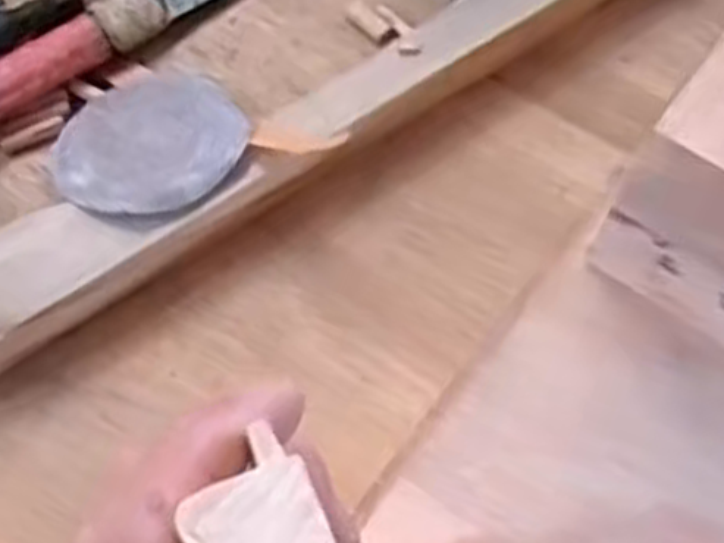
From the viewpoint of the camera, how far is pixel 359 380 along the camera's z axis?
24.93 inches

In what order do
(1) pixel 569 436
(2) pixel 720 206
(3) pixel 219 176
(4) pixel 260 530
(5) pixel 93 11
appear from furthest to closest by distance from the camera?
(5) pixel 93 11 > (3) pixel 219 176 > (1) pixel 569 436 > (2) pixel 720 206 > (4) pixel 260 530

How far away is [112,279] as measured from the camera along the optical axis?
60.9 centimetres

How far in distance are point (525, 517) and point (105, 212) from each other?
265 millimetres

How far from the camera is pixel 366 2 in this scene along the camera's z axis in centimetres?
72.7

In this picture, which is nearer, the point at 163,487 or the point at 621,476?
the point at 163,487

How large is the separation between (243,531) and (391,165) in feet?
1.63

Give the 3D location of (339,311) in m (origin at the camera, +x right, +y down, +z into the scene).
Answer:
(-0.012, 0.022, 0.648)

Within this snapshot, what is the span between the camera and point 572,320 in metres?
0.57

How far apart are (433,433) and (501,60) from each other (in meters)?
0.26

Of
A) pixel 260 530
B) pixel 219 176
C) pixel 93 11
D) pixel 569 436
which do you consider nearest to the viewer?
pixel 260 530

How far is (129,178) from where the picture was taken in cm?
63.0

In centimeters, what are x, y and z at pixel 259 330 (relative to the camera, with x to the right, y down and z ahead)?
(-5.6, 3.2, 63.7)

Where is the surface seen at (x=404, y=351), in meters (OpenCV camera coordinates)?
(0.022, 0.043, 0.645)

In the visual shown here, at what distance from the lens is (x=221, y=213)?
0.63 meters

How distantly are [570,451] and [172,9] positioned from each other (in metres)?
0.36

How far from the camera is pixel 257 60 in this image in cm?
70.8

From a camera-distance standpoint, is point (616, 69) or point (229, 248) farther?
point (616, 69)

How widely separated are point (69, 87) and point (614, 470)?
14.68 inches

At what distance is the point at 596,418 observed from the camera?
0.55m

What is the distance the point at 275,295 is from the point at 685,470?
22.6cm

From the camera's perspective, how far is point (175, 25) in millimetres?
706

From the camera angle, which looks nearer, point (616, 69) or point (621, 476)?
point (621, 476)
